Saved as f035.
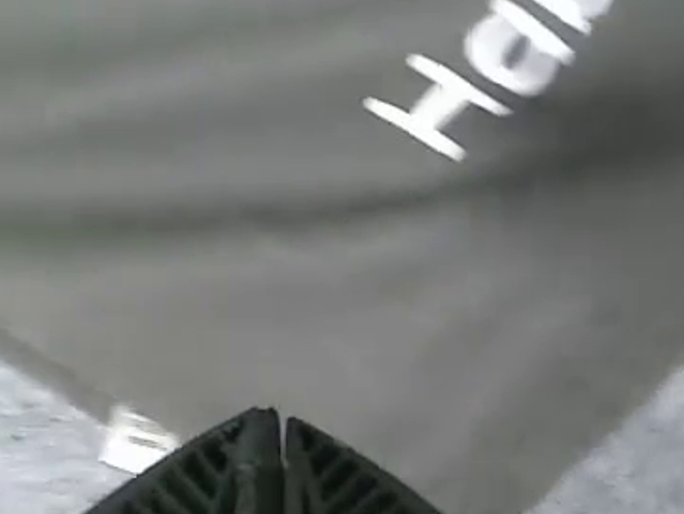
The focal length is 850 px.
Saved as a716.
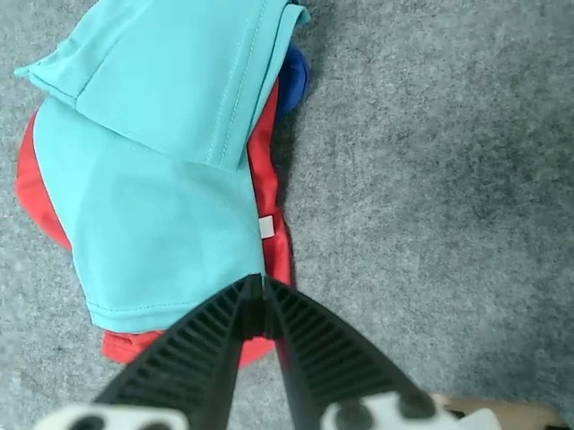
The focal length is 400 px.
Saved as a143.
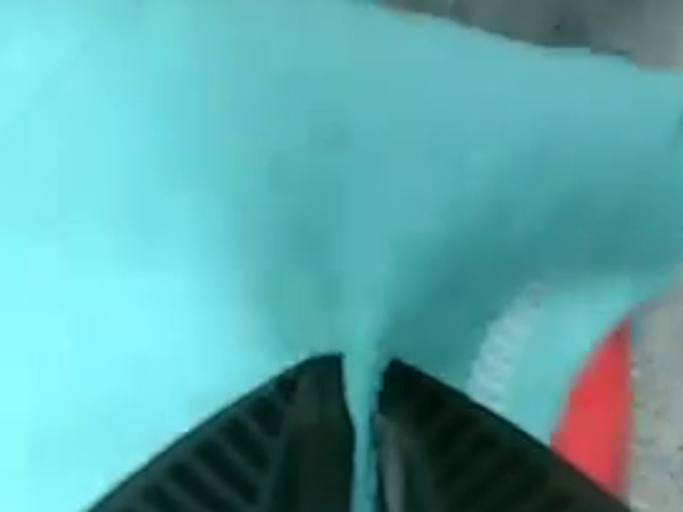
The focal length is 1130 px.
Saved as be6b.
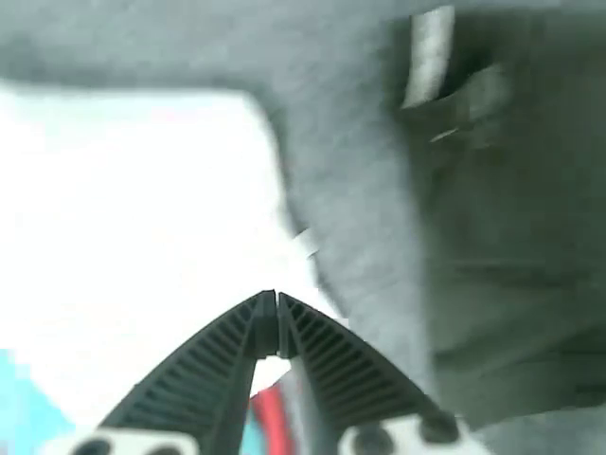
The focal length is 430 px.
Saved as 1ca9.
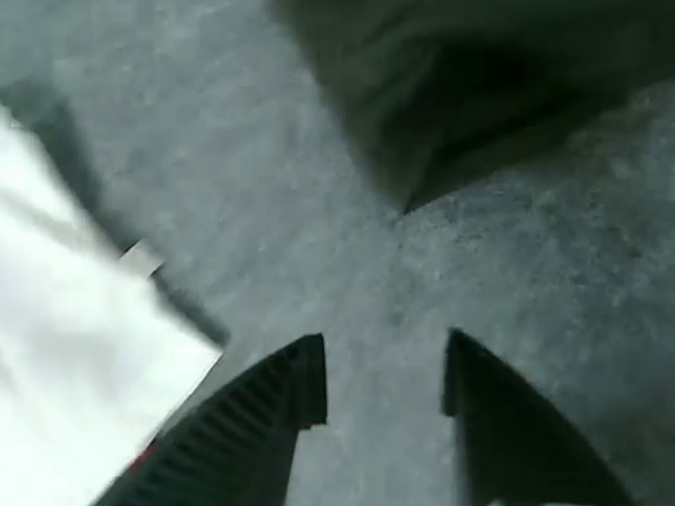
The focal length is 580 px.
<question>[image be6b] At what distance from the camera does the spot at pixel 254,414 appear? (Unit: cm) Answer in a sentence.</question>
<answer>The camera is separated from the spot at pixel 254,414 by 25.0 cm.</answer>
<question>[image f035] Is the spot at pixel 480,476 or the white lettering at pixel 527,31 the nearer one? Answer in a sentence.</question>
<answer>Of the two, the spot at pixel 480,476 and the white lettering at pixel 527,31, the one nearest the camera is the white lettering at pixel 527,31.</answer>
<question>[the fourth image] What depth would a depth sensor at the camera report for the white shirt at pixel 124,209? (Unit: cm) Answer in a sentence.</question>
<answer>In camera coordinates, the white shirt at pixel 124,209 has a depth of 18.6 cm.</answer>
